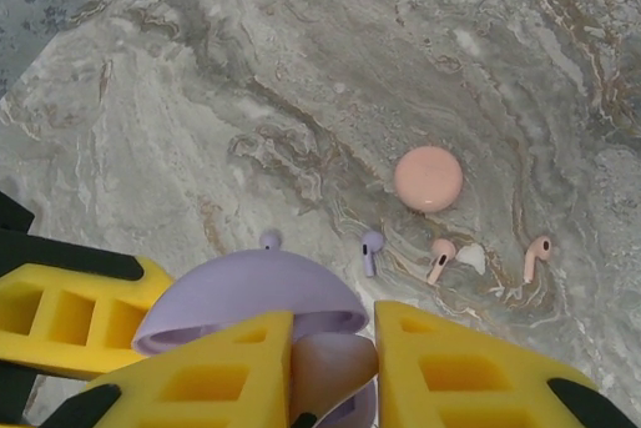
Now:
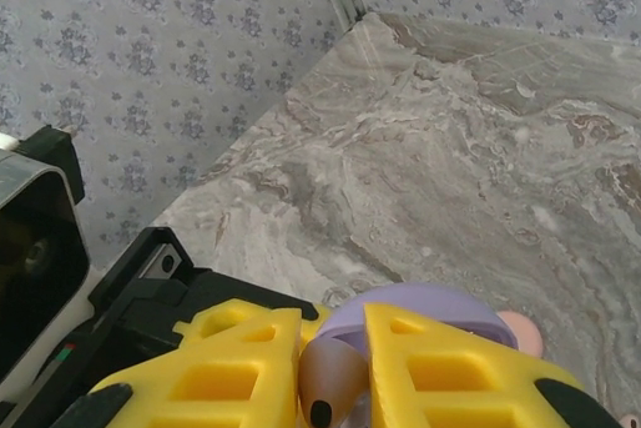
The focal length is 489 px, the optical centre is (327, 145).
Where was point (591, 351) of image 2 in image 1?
[509, 178]
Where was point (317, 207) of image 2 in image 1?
[214, 46]
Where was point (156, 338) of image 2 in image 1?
moved
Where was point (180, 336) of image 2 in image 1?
moved
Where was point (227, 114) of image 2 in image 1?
out of view
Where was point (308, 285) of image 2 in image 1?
[211, 135]
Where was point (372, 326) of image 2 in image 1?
on the gripper
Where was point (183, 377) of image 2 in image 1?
on the gripper
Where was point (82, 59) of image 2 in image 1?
out of view
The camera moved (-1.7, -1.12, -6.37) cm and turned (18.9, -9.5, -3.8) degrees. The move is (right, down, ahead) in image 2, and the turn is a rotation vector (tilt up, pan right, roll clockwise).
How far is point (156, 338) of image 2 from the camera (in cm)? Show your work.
Match in image 1: it moved, so can't triangulate
Depth ≈ 13.2 cm
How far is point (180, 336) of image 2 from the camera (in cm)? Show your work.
Match in image 1: it moved, so can't triangulate
Depth ≈ 13.2 cm
